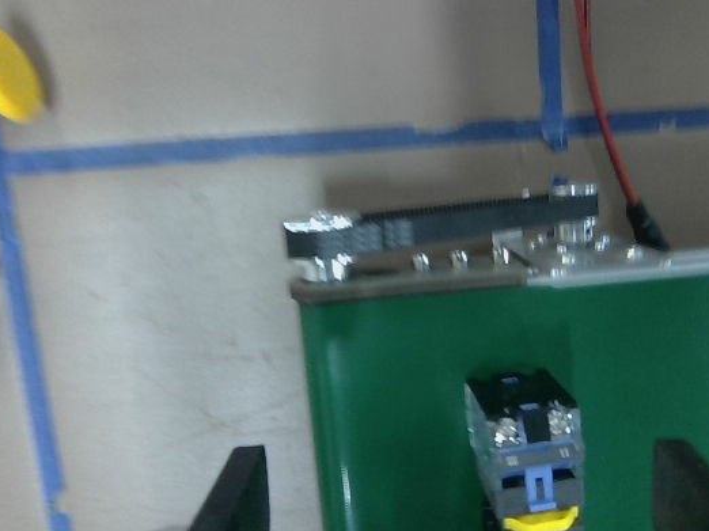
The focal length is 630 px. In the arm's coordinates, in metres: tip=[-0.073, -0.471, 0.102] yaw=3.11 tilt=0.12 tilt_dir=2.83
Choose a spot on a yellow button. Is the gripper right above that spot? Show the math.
Yellow button: at (2, 75)
Going straight down, the gripper lands at: (422, 369)
Gap right in the image ≈ -0.151 m
Gap up in the image ≈ 0.108 m
Image right, in the arm's axes = (cos(yaw), sin(yaw)) = (cos(3.11), sin(3.11)) = (-1.000, 0.032)
Image up, in the arm's axes = (-sin(yaw), cos(yaw)) = (-0.032, -1.000)
Move = gap right × image right + gap up × image up = -0.151 × (-1.000, 0.032) + 0.108 × (-0.032, -1.000) = (0.148, -0.113) m
Target = tip + move = (-0.073, -0.471) + (0.148, -0.113) = (0.075, -0.584) m
Length of the move = √(0.148² + (-0.113)²) = 0.186 m
Lined up (within 0.02 m)? 0.186 ≥ 0.02, so no
